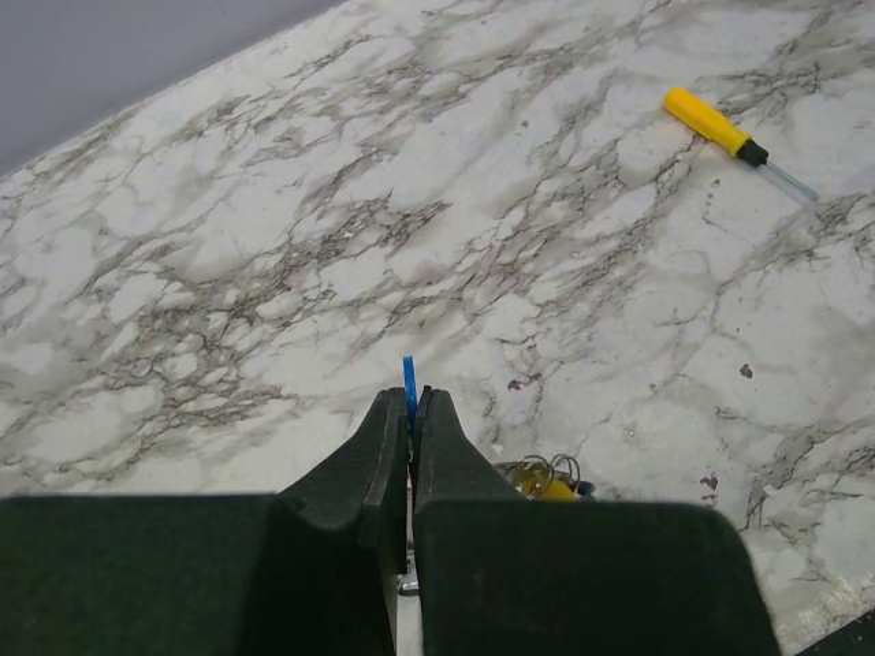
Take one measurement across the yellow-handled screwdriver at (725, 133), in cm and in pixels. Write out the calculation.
Physical size ≈ 14.2 cm
Edge pixels: (666, 94), (818, 195)
Size in pixels = √((818 − 666)² + (195 − 94)²) = 182 px
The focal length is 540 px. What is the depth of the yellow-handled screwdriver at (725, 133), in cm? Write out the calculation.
Distance = focal length × physical size ÷ size in pixels = 540 × 14.2 ÷ 182 = 42.1 cm
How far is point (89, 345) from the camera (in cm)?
46.1
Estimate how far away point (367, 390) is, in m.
0.395
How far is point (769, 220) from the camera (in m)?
0.393
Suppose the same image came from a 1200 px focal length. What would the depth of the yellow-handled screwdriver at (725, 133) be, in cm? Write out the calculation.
Distance = focal length × physical size ÷ size in pixels = 1200 × 14.2 ÷ 182 = 93.6 cm
